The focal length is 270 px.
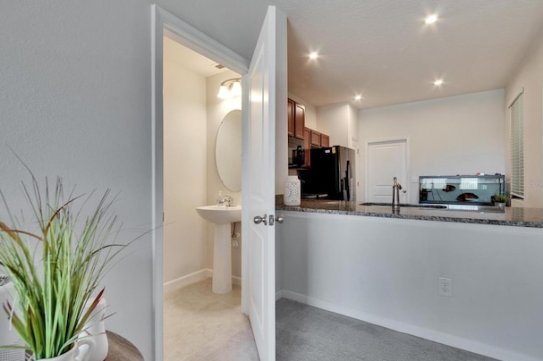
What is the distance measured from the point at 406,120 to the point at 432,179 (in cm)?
132

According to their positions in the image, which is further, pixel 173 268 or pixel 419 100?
pixel 419 100

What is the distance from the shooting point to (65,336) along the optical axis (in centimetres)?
61

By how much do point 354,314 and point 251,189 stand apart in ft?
4.28

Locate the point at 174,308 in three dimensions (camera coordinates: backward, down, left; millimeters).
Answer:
(-2281, 1104, 828)

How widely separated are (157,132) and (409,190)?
511 centimetres

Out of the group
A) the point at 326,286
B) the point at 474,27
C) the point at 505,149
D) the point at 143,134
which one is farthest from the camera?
the point at 505,149

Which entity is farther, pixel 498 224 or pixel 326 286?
pixel 326 286

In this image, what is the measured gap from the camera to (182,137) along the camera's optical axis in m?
2.90

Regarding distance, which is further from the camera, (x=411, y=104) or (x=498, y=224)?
(x=411, y=104)

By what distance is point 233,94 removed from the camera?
113 inches

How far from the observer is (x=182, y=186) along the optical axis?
2.89 meters

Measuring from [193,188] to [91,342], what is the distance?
2310mm

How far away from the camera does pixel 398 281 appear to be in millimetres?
1936

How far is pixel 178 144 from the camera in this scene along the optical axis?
286 centimetres

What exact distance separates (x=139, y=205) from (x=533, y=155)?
3.88m

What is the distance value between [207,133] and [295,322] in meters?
2.20

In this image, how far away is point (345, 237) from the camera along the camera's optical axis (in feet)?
7.12

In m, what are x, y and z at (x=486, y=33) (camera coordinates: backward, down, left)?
(-2.80, -1.56, -2.28)

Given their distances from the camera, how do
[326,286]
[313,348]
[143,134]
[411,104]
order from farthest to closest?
[411,104], [326,286], [313,348], [143,134]

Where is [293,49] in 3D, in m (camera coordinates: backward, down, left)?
(-3.20, -1.57, -0.27)

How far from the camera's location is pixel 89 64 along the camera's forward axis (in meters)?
1.20

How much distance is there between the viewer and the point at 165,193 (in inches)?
107
